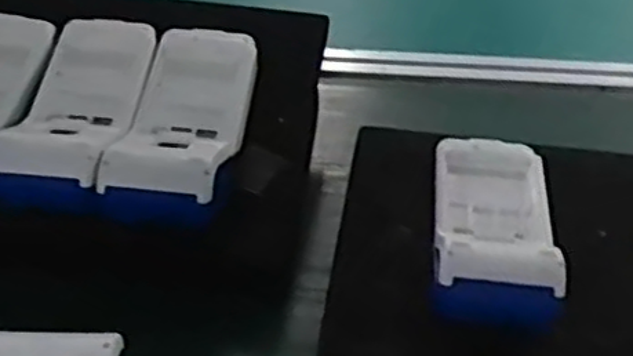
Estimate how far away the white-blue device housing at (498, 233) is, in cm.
59.8
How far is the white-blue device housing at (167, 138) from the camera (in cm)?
61.7
